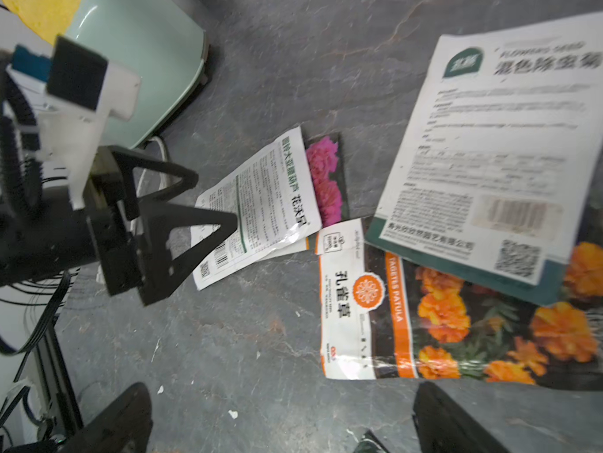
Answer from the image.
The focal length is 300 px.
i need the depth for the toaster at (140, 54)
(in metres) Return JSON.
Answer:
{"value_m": 0.389}
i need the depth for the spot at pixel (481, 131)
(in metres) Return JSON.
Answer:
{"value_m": 0.213}
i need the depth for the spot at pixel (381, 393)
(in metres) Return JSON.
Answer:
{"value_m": 0.201}
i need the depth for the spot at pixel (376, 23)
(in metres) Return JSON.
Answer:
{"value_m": 0.297}
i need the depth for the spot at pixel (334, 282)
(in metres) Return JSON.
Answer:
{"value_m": 0.240}
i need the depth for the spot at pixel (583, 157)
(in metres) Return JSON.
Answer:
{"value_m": 0.179}
